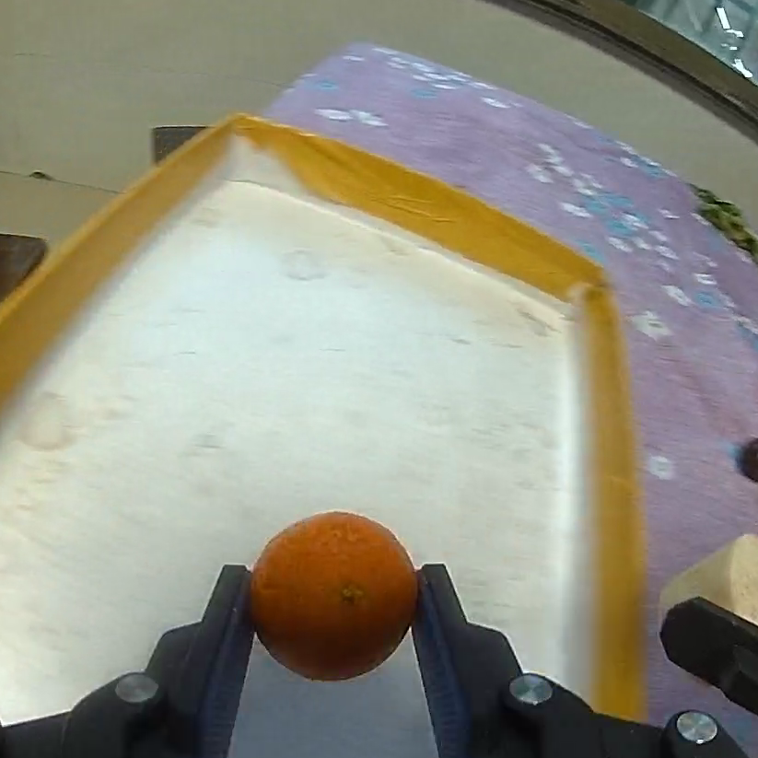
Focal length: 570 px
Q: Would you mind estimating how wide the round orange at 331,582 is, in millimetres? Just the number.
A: 33
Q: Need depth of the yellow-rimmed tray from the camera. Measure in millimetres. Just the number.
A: 247
